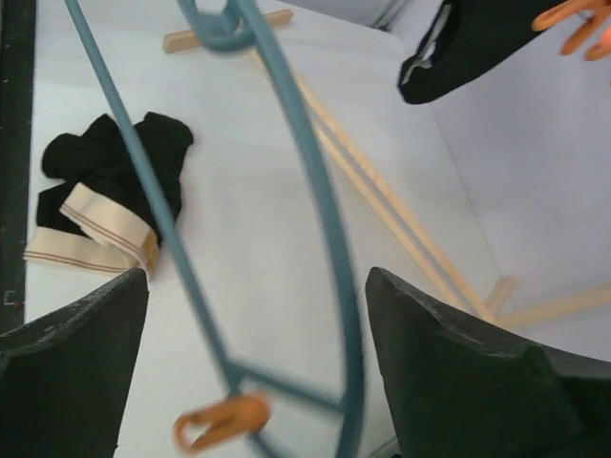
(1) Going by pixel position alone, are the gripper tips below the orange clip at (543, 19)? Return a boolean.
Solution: true
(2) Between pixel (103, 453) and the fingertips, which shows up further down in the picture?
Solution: pixel (103, 453)
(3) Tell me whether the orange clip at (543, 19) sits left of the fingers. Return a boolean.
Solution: false
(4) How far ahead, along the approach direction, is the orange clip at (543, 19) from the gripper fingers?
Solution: 26 cm
